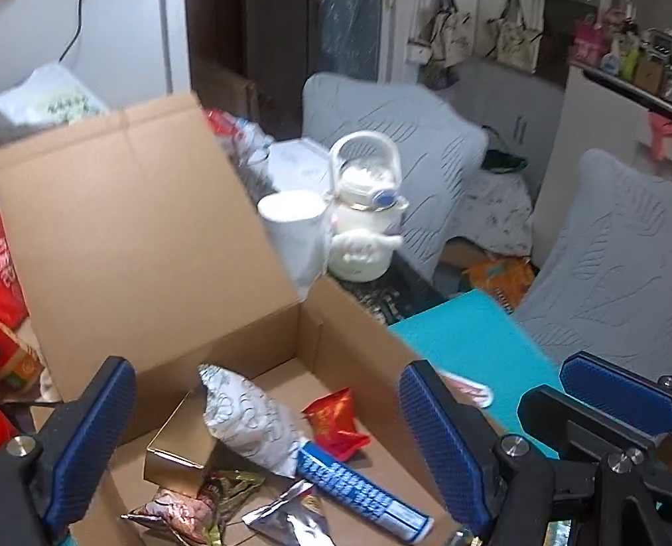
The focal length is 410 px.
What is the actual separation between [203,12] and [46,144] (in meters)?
3.544

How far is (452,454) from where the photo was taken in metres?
0.083

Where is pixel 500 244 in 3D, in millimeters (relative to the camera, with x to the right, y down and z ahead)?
(694, -110, 1608)

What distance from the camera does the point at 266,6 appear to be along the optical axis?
284.5cm

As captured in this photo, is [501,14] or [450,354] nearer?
[450,354]

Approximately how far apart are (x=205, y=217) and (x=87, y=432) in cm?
29.8

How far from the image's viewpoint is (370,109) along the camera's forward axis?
0.740m

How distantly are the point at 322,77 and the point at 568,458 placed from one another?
82.4 cm

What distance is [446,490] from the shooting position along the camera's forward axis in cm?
8.2

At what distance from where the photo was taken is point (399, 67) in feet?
5.792

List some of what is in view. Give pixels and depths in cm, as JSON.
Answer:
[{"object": "blue tube", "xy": [362, 486], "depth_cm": 29.9}, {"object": "red wrapper", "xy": [335, 419], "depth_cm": 34.1}, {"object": "white bread packet", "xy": [249, 419], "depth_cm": 27.8}, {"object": "small gold carton", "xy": [176, 457], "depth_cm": 24.9}]

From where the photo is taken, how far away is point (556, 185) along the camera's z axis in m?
1.551

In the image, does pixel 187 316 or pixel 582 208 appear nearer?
pixel 187 316

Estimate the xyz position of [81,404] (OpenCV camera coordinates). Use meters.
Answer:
(-0.059, 0.033, 0.079)

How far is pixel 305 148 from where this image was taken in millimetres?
784

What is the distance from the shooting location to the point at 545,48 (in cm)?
212.8

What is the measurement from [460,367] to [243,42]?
3.742 m
